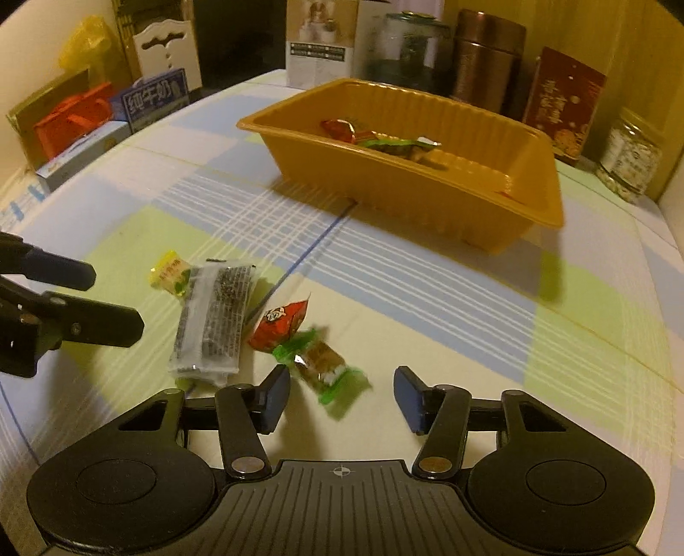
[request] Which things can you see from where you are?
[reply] I can see small wrapped snacks, a yellow-orange bin, jars, a dark metallic canister, several boxes and a white chair back.
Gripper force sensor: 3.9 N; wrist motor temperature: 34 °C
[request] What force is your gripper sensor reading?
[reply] 3.9 N
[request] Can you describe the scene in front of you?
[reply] I'm looking at a table with a pastel checked surface, where several small wrapped items lie close together near my gripper. Behind them is an orange-yellow bin with a few wrapped items inside. Jars, boxes and a dark canister stand around the far edges of the table.
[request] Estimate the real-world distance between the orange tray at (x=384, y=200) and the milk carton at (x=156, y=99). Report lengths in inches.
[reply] 32.7
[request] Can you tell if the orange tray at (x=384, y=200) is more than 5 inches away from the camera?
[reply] yes
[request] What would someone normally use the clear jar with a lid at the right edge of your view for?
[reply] It is normally used for storing dry goods or other small items.
